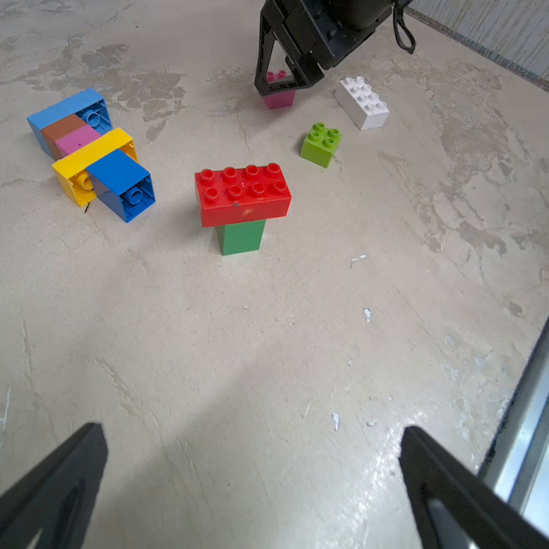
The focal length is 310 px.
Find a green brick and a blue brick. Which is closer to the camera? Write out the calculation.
Green brick: pixel (320, 142), depth ≈ 30.1 cm
Blue brick: pixel (122, 180), depth ≈ 23.1 cm
Comparison: 23.1 < 30.1
Closer to the camera: blue brick
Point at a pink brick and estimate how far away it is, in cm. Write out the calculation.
Location: (85, 134)
Edges: (58, 149), (95, 129)
Span in pixels = √((95 − 58)² + (149 − 129)²) = 42 px
Real span ≈ 3.2 cm
Depth = focal length × real span / span in pixels = 310 × 3.2 / 42 = 23.6 cm
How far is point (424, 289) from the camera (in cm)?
25.5
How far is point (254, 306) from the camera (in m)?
0.226
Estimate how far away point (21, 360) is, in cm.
19.0
